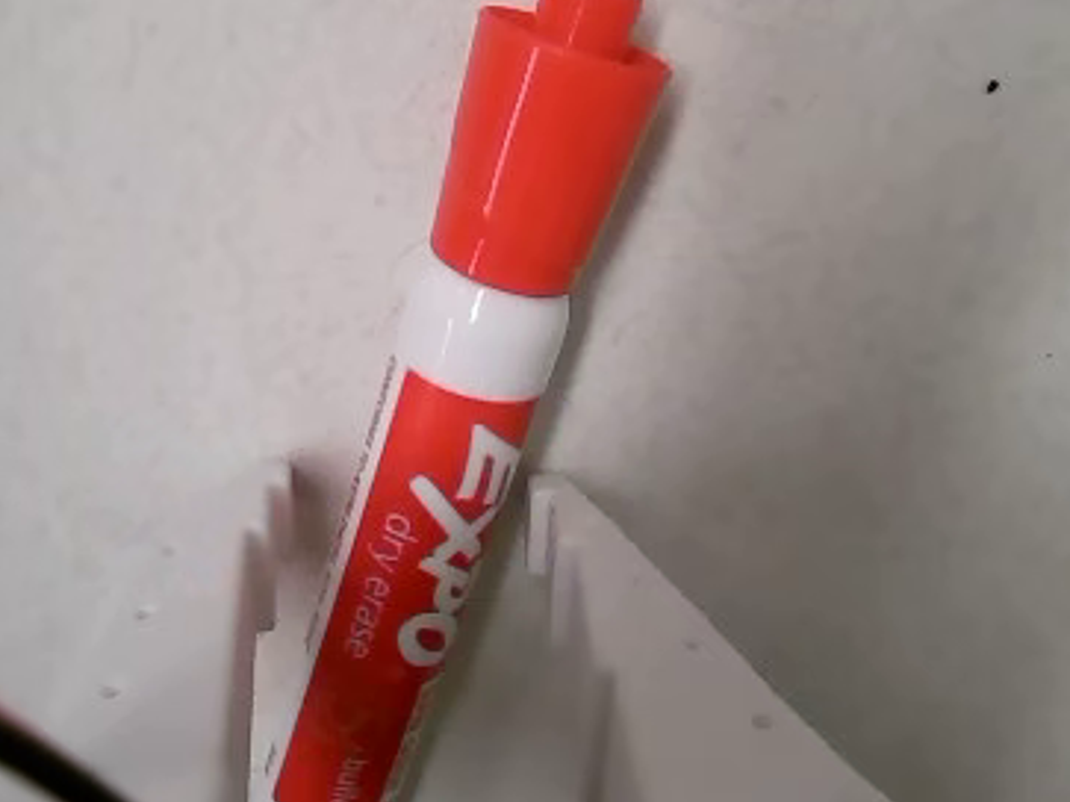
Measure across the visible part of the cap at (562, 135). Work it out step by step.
True size ~ 1.9 cm
Edge pixels: (458, 109), (635, 154)
Size in the image = sqrt((635 - 458)**2 + (154 - 109)**2) = 183 px
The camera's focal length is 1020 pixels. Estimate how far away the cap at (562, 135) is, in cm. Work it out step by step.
Depth = focal length * true size / size in the image = 1020 * 1.9 / 183 = 10.6 cm
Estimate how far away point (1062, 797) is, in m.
0.157
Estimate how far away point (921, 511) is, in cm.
13.3
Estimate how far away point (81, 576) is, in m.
0.141
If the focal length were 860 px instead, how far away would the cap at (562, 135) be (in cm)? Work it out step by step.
Depth = focal length * true size / size in the image = 860 * 1.9 / 183 = 8.9 cm
